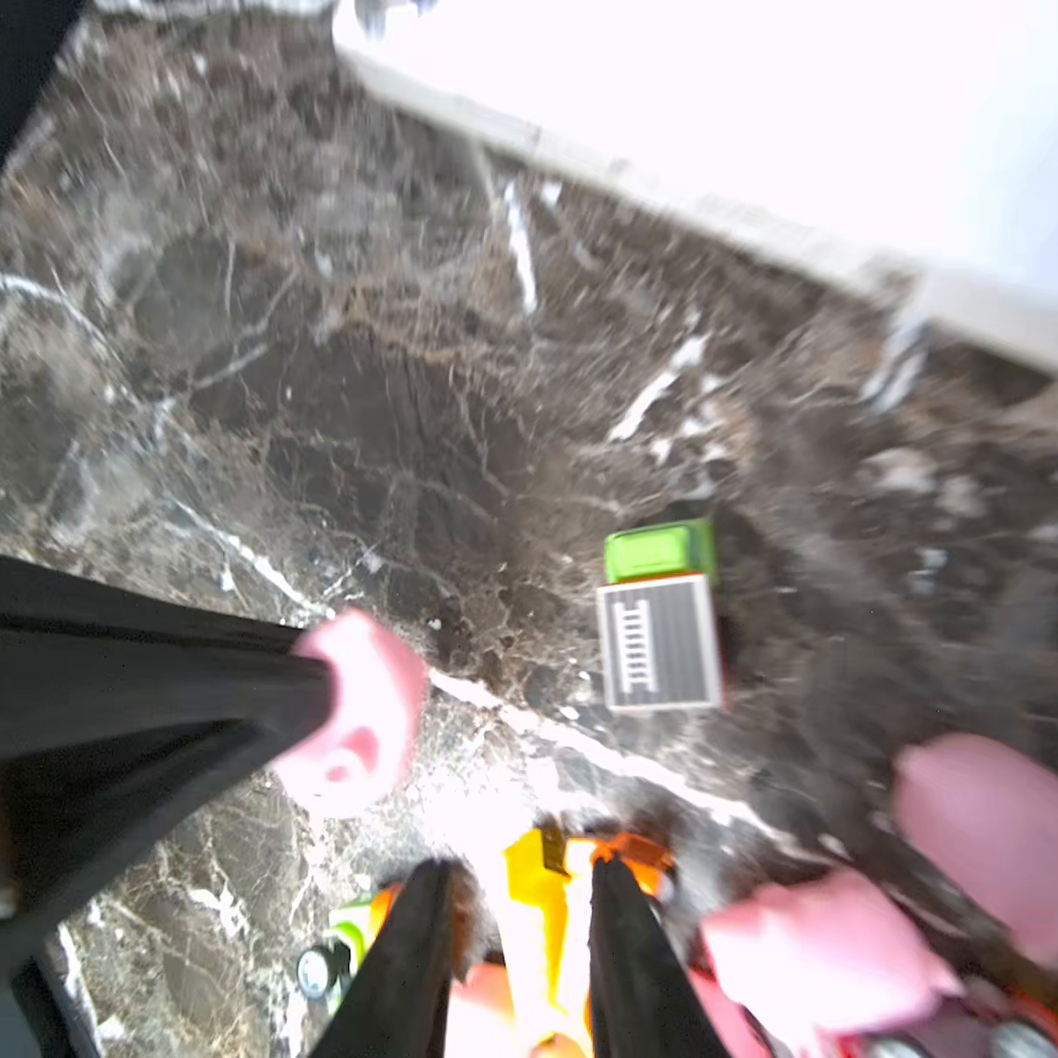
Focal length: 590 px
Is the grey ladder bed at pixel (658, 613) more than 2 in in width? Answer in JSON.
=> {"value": false}
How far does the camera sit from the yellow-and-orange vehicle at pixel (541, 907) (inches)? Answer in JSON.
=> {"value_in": 6.2}
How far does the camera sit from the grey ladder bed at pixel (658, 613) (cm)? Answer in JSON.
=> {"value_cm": 14.2}
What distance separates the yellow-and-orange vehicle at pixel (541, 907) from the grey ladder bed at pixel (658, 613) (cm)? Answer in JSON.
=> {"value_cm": 8.0}
